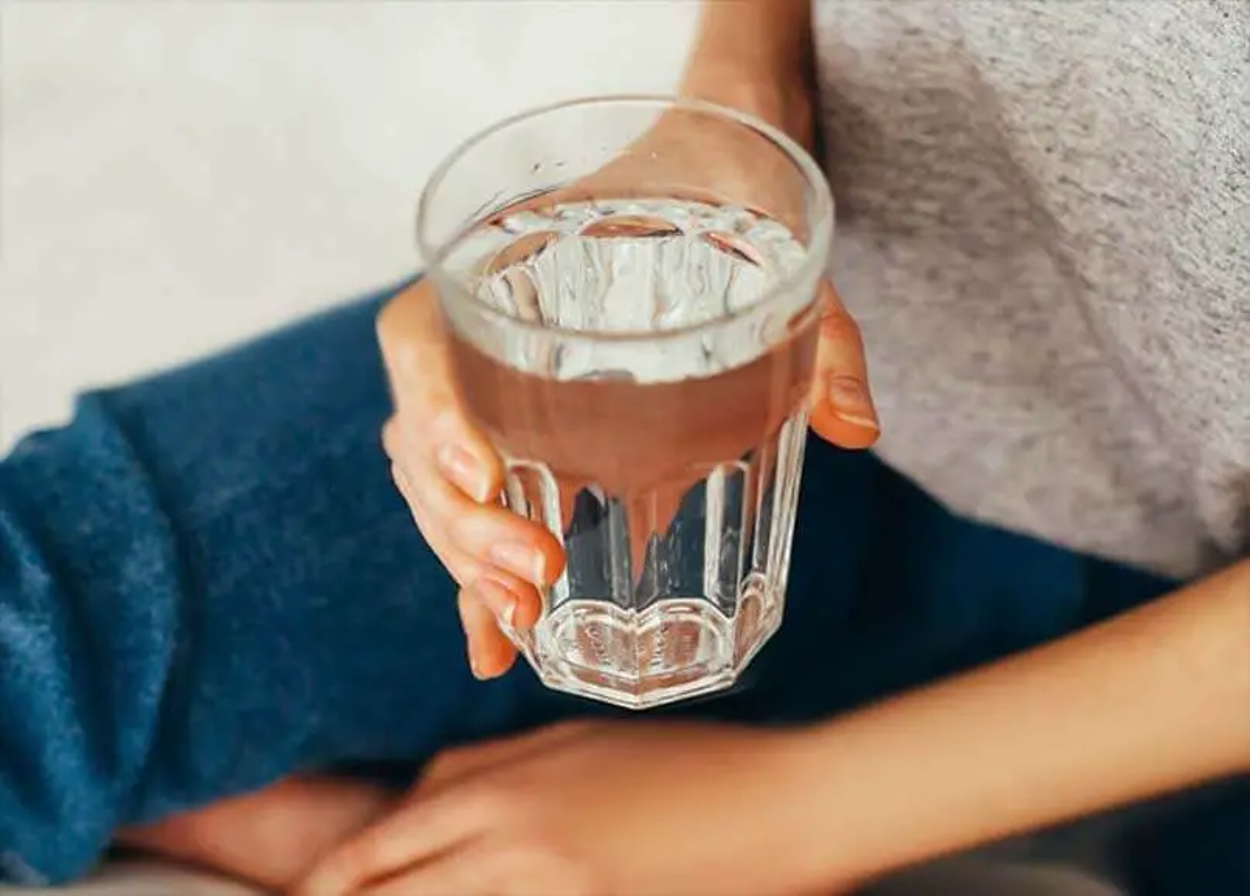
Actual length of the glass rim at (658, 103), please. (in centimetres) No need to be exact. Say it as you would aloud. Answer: Nine centimetres
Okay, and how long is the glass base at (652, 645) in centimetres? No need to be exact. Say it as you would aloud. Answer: Six centimetres
